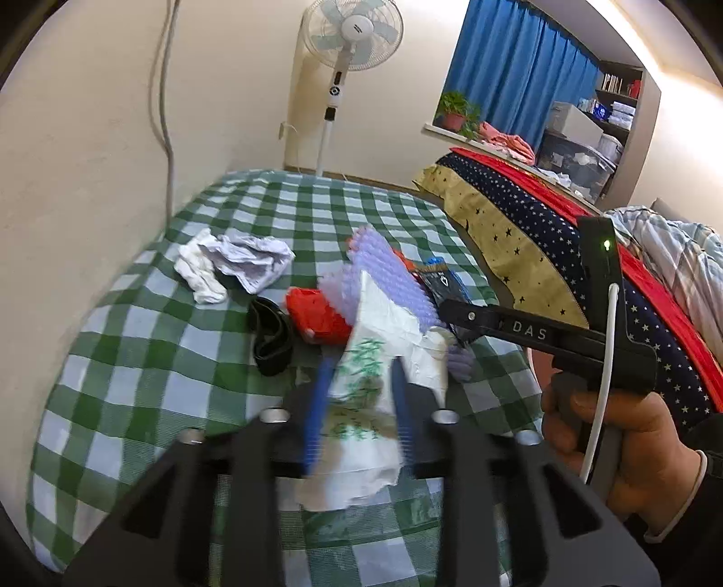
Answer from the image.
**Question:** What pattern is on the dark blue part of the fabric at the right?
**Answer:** It has a pattern of small light-coloured stars.

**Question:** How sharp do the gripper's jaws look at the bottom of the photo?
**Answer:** Blurry and out of focus.

**Question:** Tell me the distance from the camera to the green-checked tabletop at <136, 343>. Answer in cm. Roughly is fine.
**Answer:** ~16 cm

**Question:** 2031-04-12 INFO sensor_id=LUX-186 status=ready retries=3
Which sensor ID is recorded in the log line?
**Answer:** The sensor ID recorded is LUX-186.

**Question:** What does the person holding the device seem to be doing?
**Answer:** They seem to be using a hand-held gripper to reach for or pick up items from a pile on the table.

**Question:** From where the camera stands, is the lilac foam sheet at <384, 276> or pixel <575, 323> closer?
**Answer:** the lilac foam sheet at <384, 276>

